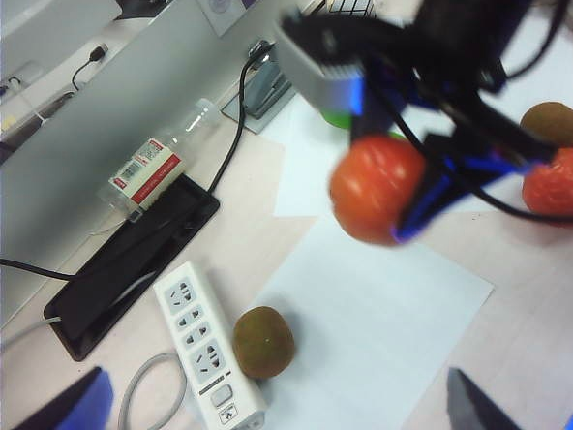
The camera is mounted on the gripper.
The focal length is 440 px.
[request] how much left or right till im lined up with the power strip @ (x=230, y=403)
[cm] Positive means right.
[reply] -7.9
[request] how much left or right till im lined up with the kiwi @ (x=263, y=342)
[cm] Positive means right.
[reply] -4.7
[request] Tell me whether the jaws would still fall short of the kiwi @ (x=263, y=342) once pushed 17 centimetres along their axis. (Y/N)
[reply] Y
[request] How far must I push the gripper forward so the fingertips line up with the power strip (cm)?
[reply] 21.7
[request] The power strip - up or down from the tool axis in the wrist image?
[reply] down
